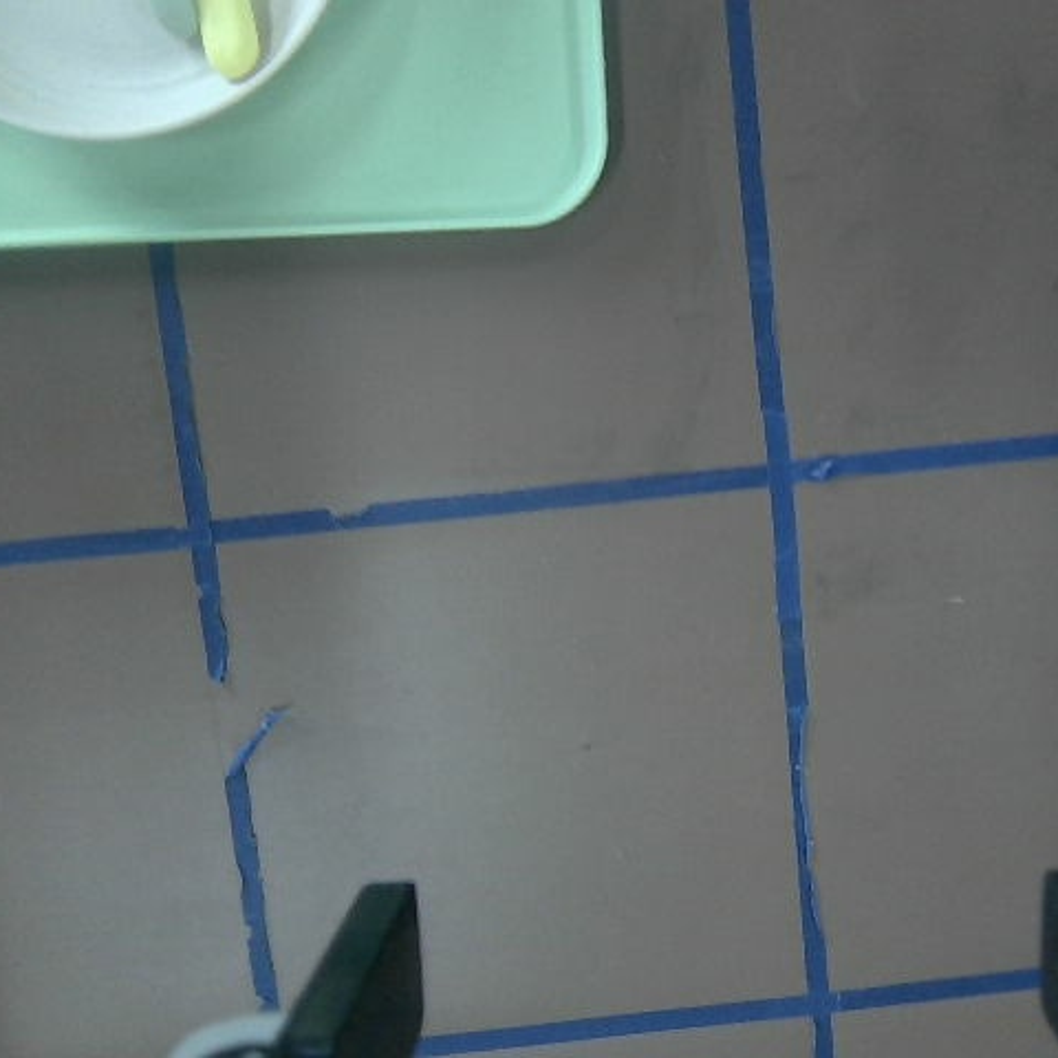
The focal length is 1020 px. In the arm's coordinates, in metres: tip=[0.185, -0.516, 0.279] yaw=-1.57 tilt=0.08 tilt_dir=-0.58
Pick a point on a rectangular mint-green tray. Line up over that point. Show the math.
Rectangular mint-green tray: at (419, 115)
Going straight down, the gripper lands at: (655, 641)
Gap right in the image ≈ -0.091 m
Gap up in the image ≈ 0.217 m
Image right, in the arm's axes = (cos(yaw), sin(yaw)) = (cos(-1.57), sin(-1.57)) = (0.001, -1.000)
Image up, in the arm's axes = (-sin(yaw), cos(yaw)) = (1.000, 0.001)
Move = gap right * image right + gap up * image up = -0.091 * (0.001, -1.000) + 0.217 * (1.000, 0.001) = (0.217, 0.091) m
New position = tip + move = (0.185, -0.516) + (0.217, 0.091) = (0.402, -0.425) m
Distance to move = sqrt(0.217^2 + 0.091^2) = 0.235 m
Already lined up (within 0.02 m)? 0.235 >= 0.02, so no
